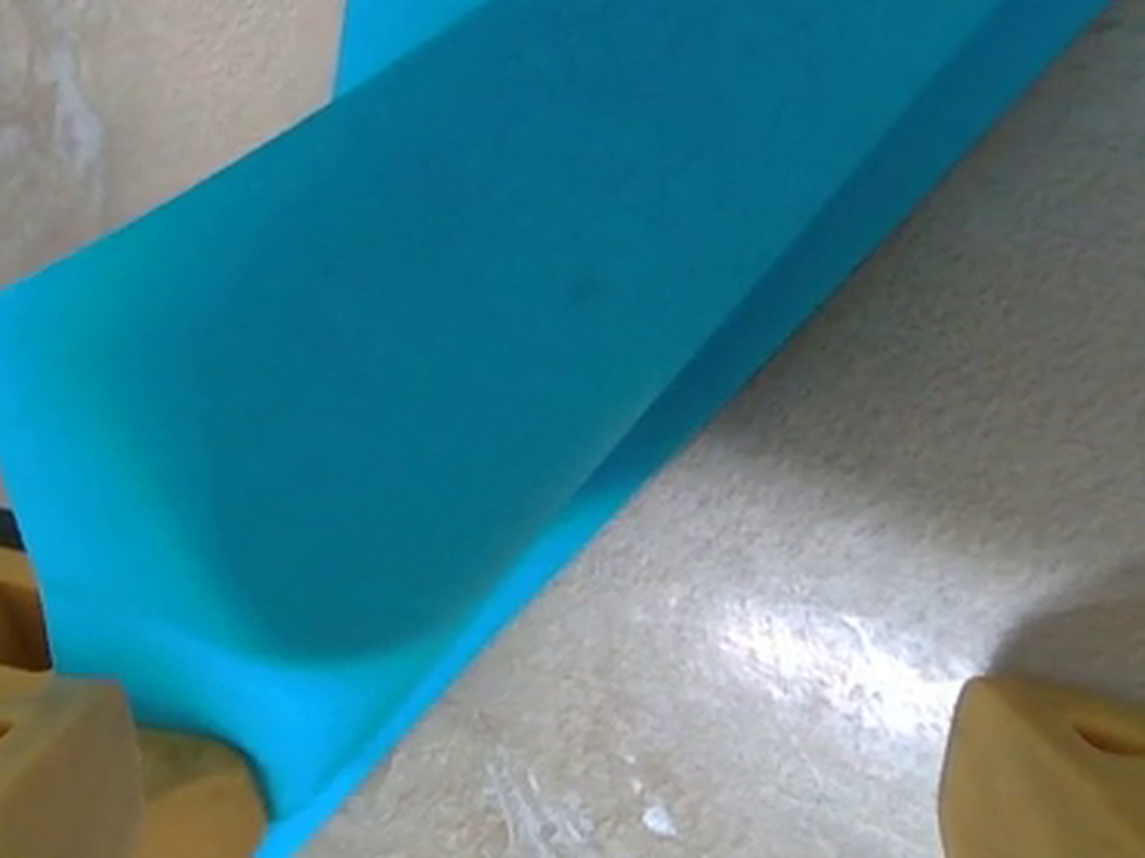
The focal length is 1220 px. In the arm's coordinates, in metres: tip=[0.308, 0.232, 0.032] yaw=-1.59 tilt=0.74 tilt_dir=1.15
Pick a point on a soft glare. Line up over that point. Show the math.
Soft glare: pixel (819, 655)
Where the gripper would land: (696, 633)
Offset right in the picture ≈ 0.012 m
Offset up in the picture ≈ 0.002 m
Picture right, in the arm's axes = (cos(yaw), sin(yaw)) = (cos(-1.59), sin(-1.59)) = (-0.019, -1.000)
Picture up, in the arm's axes = (-sin(yaw), cos(yaw)) = (1.000, -0.019)
Move = offset right × picture right + offset up × picture up = 0.012 × (-0.019, -1.000) + 0.002 × (1.000, -0.019) = (0.002, -0.012) m
New position = tip + move = (0.308, 0.232) + (0.002, -0.012) = (0.310, 0.220) m
Length of the move = √(0.002² + (-0.012)²) = 0.012 m
Lined up to begin with (within 0.02 m)? 0.012 < 0.02, so yes
